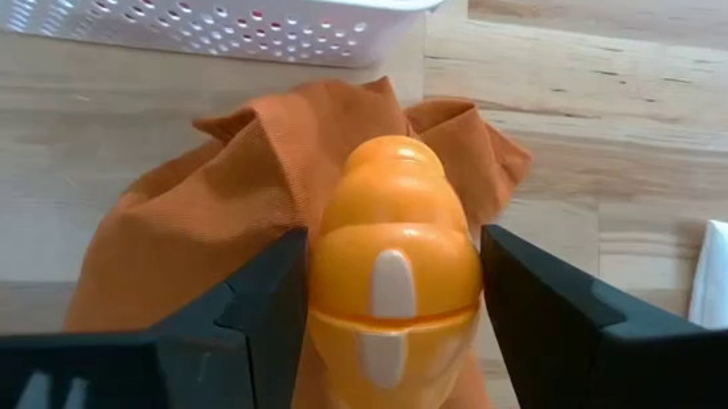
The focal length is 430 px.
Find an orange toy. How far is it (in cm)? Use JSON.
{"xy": [393, 257], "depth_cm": 8.7}
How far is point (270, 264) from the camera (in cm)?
8.3
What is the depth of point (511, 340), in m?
0.085
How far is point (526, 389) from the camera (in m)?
0.081
